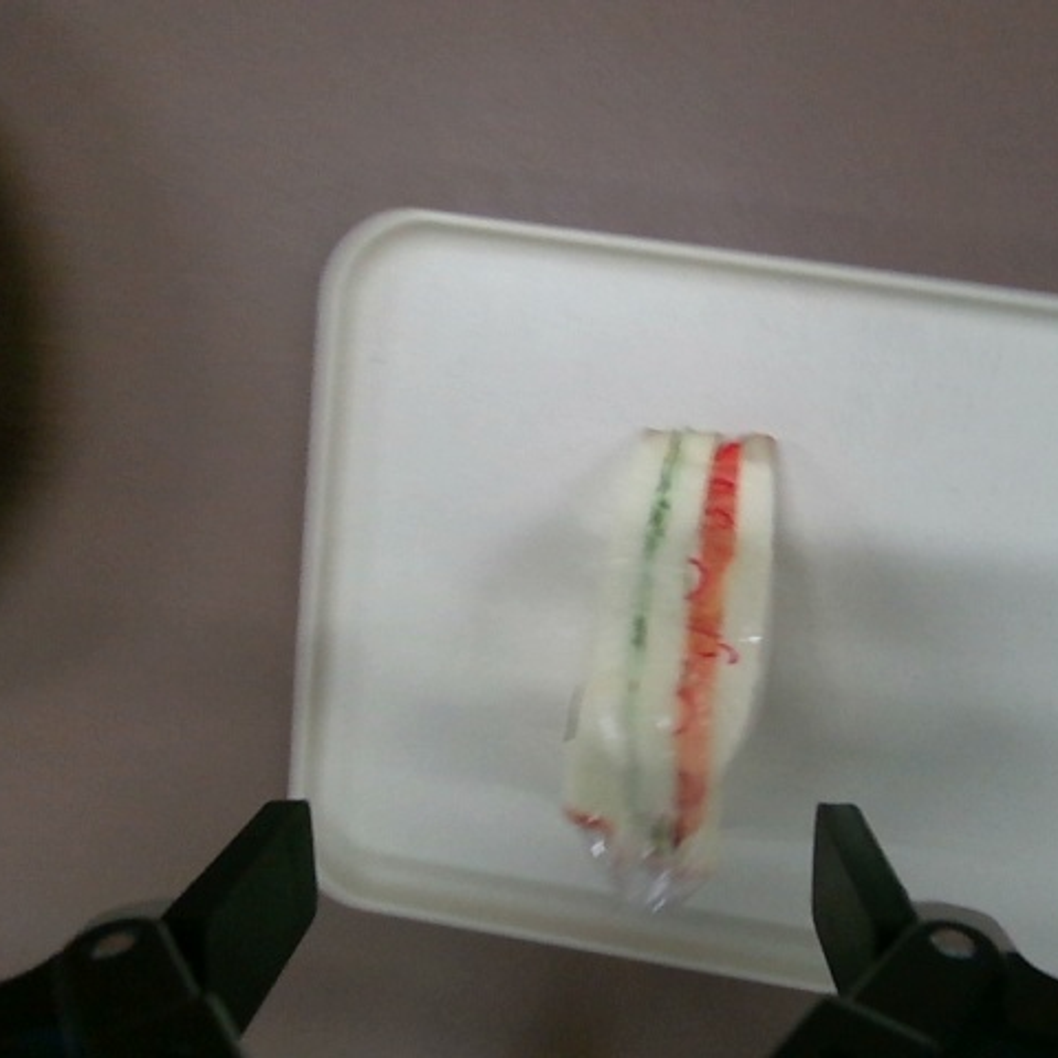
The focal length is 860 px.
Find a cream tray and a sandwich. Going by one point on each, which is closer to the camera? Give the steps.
Cream tray: at (1003, 508), depth ≈ 29.8 cm
Sandwich: at (675, 660), depth ≈ 26.0 cm
Depths: 26.0 < 29.8
Answer: sandwich
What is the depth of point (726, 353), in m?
0.297
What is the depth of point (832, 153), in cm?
28.2
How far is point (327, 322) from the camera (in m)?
0.308
